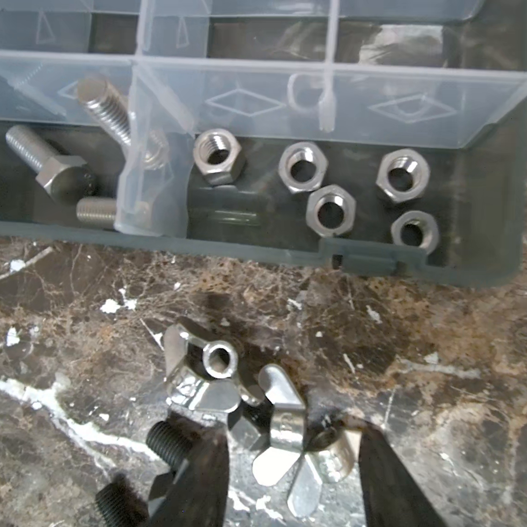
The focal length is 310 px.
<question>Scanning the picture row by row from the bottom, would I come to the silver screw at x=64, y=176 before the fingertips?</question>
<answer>no</answer>
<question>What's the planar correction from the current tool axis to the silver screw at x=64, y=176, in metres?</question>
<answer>left 0.115 metres / up 0.057 metres</answer>
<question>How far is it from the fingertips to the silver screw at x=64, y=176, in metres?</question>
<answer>about 0.163 metres</answer>
